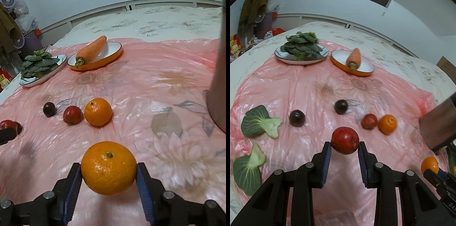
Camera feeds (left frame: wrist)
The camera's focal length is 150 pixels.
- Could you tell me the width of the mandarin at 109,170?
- 4.1 cm
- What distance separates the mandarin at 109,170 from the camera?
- 9.9 cm
